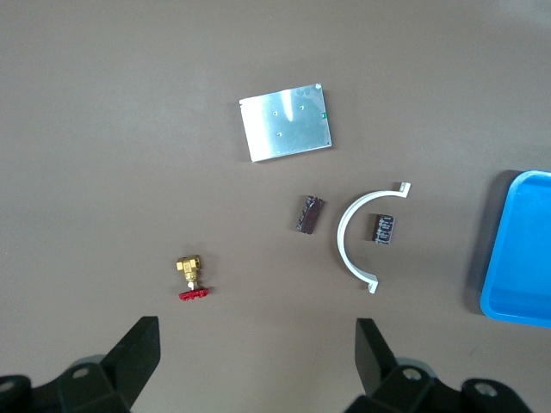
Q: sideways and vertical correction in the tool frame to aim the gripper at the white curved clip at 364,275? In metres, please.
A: In gripper coordinates, pointing the fingers straight at the white curved clip at 364,275 calls for a shift of 0.159 m to the right and 0.088 m down.
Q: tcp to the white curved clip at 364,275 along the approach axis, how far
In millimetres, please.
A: 409 mm ahead.
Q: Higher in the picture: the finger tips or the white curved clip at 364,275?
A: In the picture, the white curved clip at 364,275 appears higher than the finger tips.
